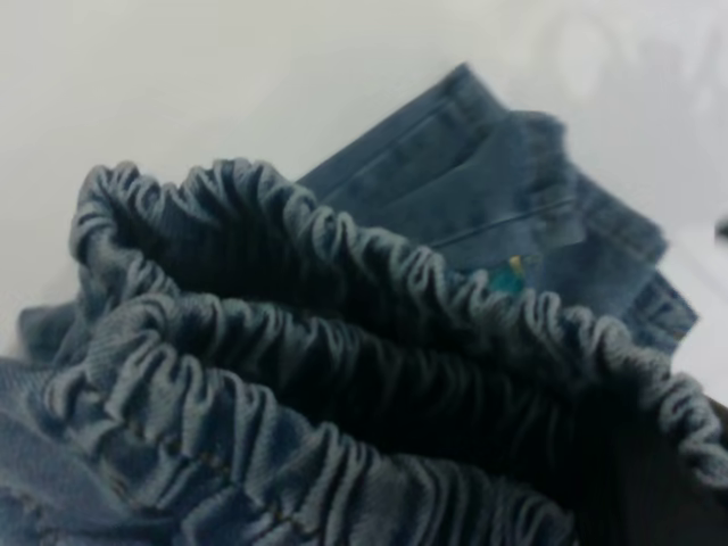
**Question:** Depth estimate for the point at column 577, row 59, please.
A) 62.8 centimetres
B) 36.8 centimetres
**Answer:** B) 36.8 centimetres

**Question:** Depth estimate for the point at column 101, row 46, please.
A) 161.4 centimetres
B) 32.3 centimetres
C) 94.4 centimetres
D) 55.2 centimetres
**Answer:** B) 32.3 centimetres

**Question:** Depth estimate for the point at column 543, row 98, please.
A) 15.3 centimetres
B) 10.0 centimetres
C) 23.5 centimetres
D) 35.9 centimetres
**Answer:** D) 35.9 centimetres

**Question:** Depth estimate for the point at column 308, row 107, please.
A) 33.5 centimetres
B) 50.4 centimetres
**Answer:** A) 33.5 centimetres

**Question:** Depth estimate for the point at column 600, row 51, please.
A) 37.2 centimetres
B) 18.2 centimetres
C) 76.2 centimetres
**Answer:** A) 37.2 centimetres

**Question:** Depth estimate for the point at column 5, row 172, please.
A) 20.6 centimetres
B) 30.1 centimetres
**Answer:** B) 30.1 centimetres

